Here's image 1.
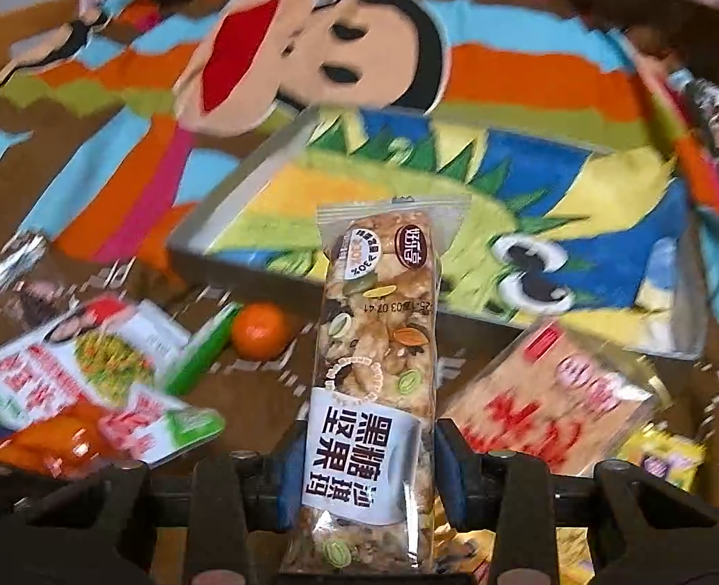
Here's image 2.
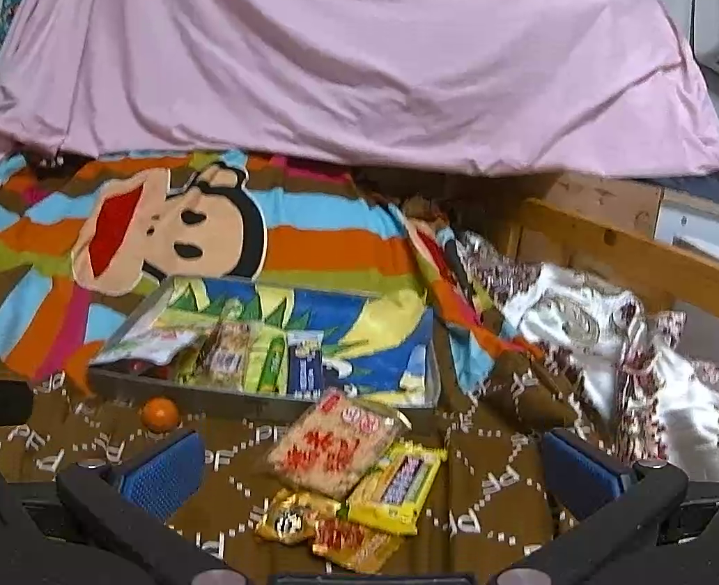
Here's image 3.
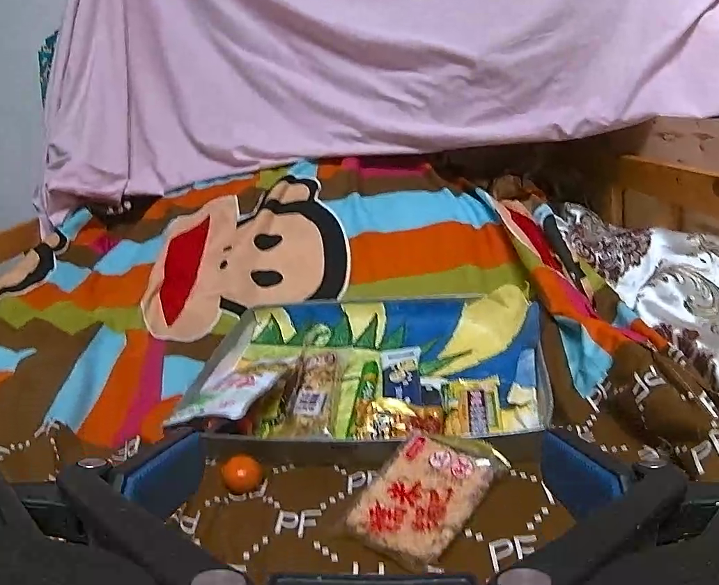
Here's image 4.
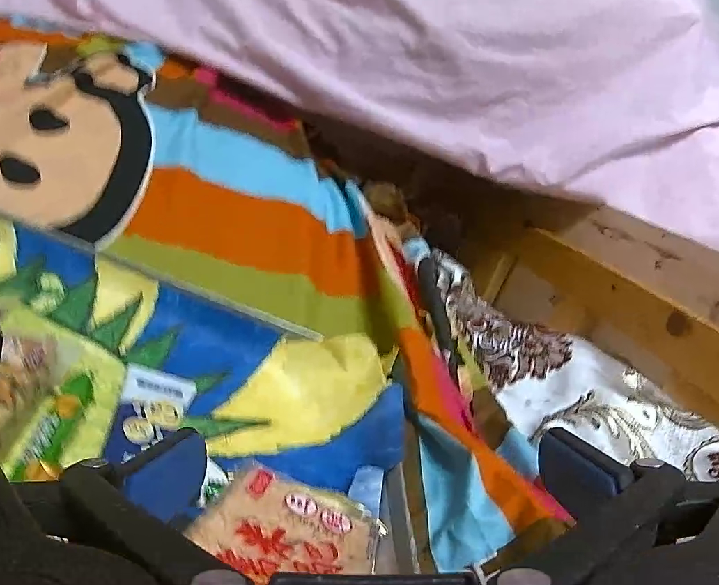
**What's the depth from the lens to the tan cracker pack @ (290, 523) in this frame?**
20.9 cm

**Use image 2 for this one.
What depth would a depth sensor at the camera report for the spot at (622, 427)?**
38.8 cm

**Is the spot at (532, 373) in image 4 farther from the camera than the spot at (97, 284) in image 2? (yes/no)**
no

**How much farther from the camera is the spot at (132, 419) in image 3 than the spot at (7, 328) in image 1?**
21.7 cm

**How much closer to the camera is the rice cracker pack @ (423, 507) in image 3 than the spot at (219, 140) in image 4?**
18.7 cm

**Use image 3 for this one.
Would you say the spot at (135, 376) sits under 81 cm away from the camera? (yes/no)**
yes

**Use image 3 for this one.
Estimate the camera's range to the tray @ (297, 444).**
42.9 cm

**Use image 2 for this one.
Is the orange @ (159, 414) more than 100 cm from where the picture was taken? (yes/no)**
no

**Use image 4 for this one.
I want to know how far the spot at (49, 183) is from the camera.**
39.5 cm

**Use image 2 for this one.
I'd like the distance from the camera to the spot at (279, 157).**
93.2 cm

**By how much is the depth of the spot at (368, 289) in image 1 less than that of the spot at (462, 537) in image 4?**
11.8 cm

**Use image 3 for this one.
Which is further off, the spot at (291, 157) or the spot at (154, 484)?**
the spot at (291, 157)

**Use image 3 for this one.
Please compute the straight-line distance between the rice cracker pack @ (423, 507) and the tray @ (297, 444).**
13.8 cm

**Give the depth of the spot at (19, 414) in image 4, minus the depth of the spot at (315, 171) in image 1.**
-26.3 cm

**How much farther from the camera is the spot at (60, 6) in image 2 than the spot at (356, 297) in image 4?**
41.6 cm

